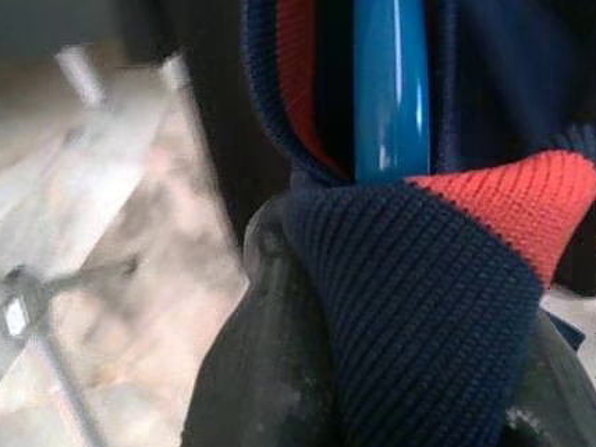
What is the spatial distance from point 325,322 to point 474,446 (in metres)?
0.020

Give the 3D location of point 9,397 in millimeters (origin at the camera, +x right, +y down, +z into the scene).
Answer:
(-428, 258, 863)

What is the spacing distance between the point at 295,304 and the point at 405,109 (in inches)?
1.10

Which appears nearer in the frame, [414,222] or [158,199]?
[414,222]

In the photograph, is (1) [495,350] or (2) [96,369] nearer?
(1) [495,350]

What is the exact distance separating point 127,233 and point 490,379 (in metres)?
0.975

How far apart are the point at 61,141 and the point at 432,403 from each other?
1.190 m

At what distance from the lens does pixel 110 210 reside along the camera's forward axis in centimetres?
101.1

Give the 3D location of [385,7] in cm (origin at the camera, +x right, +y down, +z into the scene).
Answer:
(1.1, -2.8, 7.1)

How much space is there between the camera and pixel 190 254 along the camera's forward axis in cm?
93.5

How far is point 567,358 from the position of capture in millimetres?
65

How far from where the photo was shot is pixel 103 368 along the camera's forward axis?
0.858 metres

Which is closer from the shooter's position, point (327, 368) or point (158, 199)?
point (327, 368)

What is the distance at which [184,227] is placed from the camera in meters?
0.965

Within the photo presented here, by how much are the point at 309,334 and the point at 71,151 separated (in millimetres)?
1145

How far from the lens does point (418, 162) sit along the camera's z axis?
69 mm

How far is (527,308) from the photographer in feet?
0.188

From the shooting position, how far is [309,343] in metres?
0.062

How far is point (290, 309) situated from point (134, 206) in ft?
3.228

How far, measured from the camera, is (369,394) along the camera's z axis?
2.19 inches

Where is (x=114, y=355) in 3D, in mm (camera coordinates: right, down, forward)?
(-275, 198, 866)
